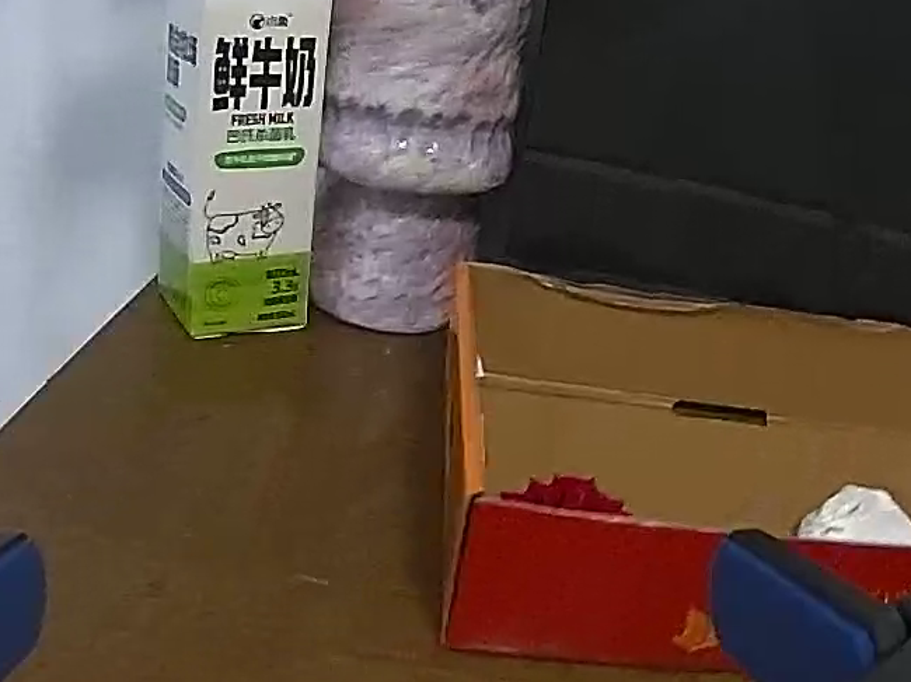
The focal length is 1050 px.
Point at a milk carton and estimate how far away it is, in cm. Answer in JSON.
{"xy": [245, 135], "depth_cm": 56.1}
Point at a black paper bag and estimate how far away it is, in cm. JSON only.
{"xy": [771, 79], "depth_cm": 54.3}
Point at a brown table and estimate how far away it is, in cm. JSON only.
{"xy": [217, 527], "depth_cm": 43.9}
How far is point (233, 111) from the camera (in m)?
0.55
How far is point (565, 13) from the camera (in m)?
0.56
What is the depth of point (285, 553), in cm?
42.9
